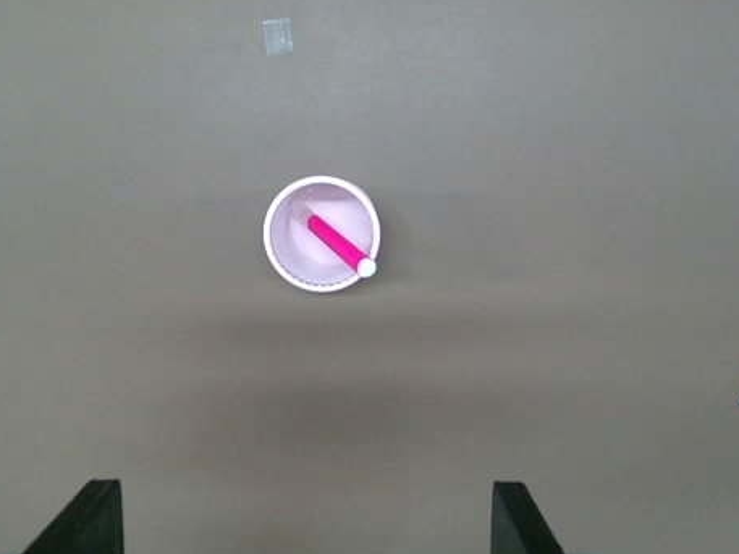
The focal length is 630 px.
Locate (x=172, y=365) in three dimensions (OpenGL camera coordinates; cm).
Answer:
(-19.3, -8.7, -60.9)

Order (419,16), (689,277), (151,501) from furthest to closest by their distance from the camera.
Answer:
(151,501) → (689,277) → (419,16)

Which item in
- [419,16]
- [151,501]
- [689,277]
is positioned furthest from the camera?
[151,501]

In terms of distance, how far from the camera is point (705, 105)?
0.55 metres

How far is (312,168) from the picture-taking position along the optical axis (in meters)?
0.57

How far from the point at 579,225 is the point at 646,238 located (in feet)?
0.20

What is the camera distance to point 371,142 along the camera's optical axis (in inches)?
22.09

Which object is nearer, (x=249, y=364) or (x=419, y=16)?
(x=419, y=16)

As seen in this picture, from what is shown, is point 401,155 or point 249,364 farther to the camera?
point 249,364

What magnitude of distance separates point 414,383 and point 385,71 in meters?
0.29

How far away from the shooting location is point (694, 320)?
0.59 meters

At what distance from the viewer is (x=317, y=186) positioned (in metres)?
0.55

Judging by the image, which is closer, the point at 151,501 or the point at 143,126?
the point at 143,126

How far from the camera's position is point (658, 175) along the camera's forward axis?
0.56 metres

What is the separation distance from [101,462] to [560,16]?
2.001ft

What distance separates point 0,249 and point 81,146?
131 mm

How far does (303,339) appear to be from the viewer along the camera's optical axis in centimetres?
60.2

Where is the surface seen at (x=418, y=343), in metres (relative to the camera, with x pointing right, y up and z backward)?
(0.046, -0.063, -0.601)

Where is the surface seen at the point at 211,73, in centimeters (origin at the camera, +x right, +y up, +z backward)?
(-14.2, 18.2, -54.9)

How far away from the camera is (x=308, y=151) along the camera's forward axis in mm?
563

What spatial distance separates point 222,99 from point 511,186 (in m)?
0.27

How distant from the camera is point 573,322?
0.59 metres

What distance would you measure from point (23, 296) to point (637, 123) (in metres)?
0.59
